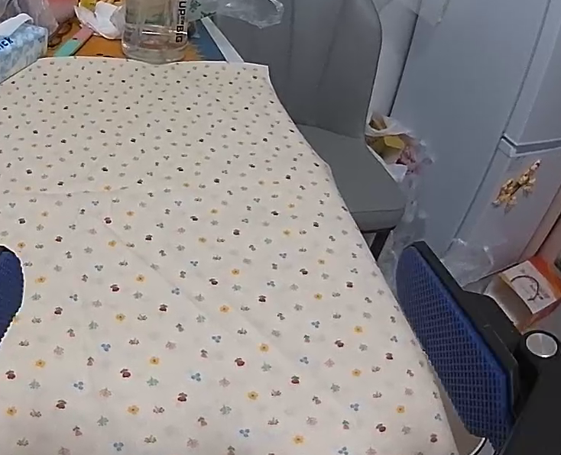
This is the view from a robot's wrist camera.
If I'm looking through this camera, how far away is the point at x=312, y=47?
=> 120.9 cm
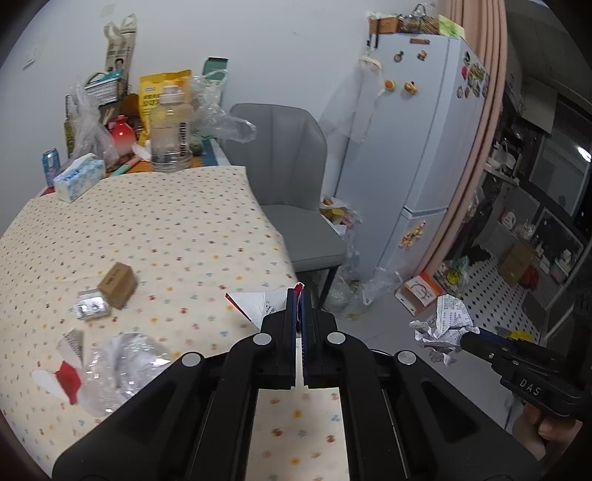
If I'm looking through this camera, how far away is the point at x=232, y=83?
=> 80.3 cm
